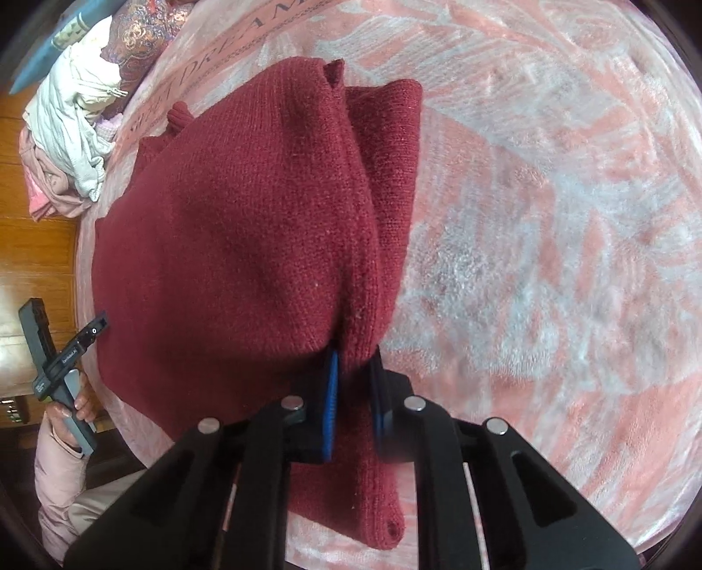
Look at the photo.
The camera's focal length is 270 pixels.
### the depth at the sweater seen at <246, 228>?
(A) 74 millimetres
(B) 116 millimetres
B

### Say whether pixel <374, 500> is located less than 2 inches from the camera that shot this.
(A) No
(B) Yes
A

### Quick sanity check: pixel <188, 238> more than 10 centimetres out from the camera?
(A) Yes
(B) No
A

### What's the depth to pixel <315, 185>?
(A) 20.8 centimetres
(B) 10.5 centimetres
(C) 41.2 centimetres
B

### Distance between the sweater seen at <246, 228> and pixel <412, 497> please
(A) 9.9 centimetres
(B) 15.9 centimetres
B

